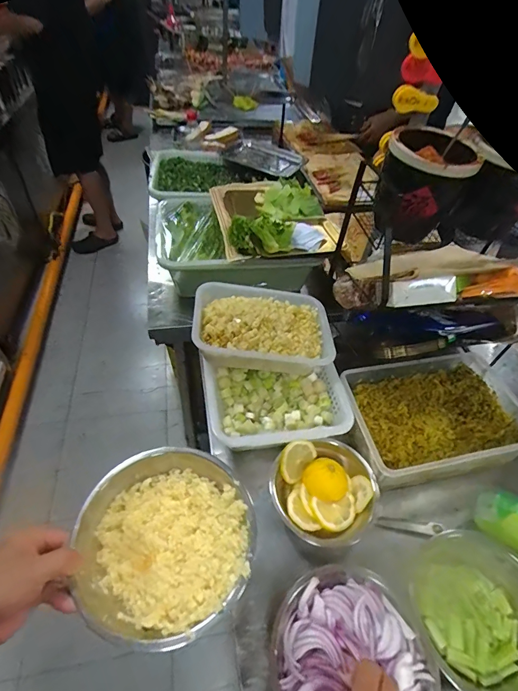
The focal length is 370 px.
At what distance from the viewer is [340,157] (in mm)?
1284

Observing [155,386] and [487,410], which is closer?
[487,410]

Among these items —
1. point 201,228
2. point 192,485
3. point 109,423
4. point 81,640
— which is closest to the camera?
point 192,485

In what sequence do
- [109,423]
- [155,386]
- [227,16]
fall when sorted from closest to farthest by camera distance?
[109,423] < [155,386] < [227,16]

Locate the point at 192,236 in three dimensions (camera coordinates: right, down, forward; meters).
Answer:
(-0.157, -0.257, 0.879)

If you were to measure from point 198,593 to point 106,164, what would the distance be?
2.294 metres

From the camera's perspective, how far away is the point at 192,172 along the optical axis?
1.136 m

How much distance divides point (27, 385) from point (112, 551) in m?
1.298

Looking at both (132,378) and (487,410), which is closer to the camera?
(487,410)

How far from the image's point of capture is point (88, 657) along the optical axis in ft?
3.271

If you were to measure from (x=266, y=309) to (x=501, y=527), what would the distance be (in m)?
0.488

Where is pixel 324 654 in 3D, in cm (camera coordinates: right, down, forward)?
(7.8, 36.5, 44.3)

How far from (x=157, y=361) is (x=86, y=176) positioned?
124.2 cm

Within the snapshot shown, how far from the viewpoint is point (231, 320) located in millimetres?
646

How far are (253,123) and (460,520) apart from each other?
1528 millimetres

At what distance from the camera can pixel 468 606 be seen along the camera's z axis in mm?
504

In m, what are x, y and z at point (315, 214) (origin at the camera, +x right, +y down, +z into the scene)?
(0.136, -0.314, 0.898)

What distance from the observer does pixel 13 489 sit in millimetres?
1256

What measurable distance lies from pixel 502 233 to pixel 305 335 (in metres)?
0.351

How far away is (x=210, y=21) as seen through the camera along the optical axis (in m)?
1.997

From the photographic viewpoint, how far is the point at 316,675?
0.424 metres

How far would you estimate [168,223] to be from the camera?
36.88 inches

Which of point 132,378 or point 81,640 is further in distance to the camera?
point 132,378
